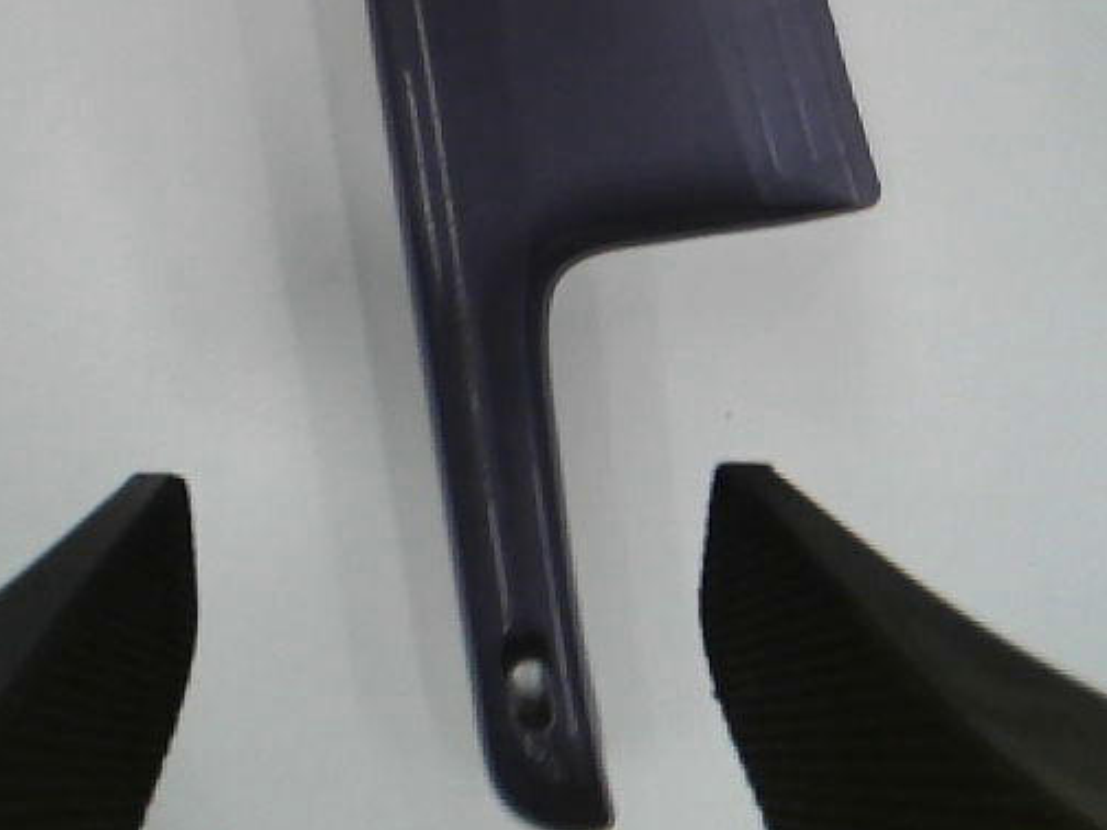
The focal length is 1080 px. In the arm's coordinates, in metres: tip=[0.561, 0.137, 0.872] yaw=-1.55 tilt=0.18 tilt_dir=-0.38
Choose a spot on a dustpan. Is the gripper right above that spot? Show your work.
Dustpan: pixel (596, 88)
Where the gripper would land: (388, 262)
Gap right in the picture ≈ 0.052 m
Gap up in the picture ≈ 0.045 m
Picture right, in the arm's axes = (cos(yaw), sin(yaw)) = (cos(-1.55), sin(-1.55)) = (0.021, -1.000)
Picture up, in the arm's axes = (-sin(yaw), cos(yaw)) = (1.000, 0.021)
Move = gap right · picture right + gap up · picture up = 0.052 · (0.021, -1.000) + 0.045 · (1.000, 0.021) = (0.046, -0.051) m
Goal = tip + move = (0.561, 0.137) + (0.046, -0.051) = (0.607, 0.086) m
Distance to move = √(0.046² + (-0.051)²) = 0.069 m
Lined up (within 0.02 m)? 0.069 ≥ 0.02, so no
